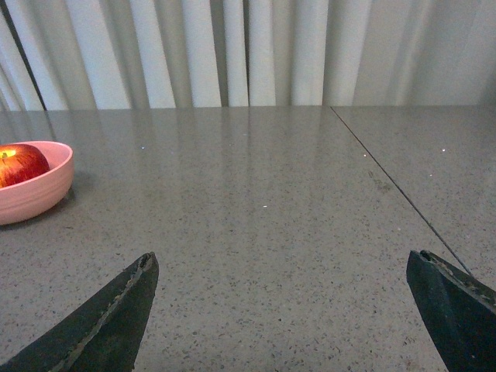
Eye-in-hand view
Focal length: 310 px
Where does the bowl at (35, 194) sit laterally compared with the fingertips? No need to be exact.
Roughly 22 centimetres left for the bowl at (35, 194).
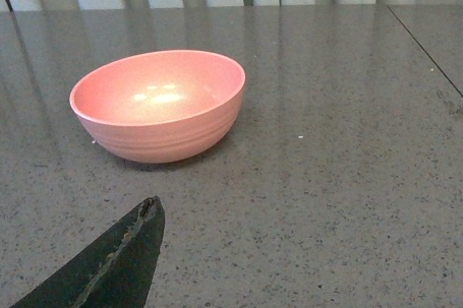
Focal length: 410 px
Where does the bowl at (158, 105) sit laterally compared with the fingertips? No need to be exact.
Roughly 13 centimetres left for the bowl at (158, 105).
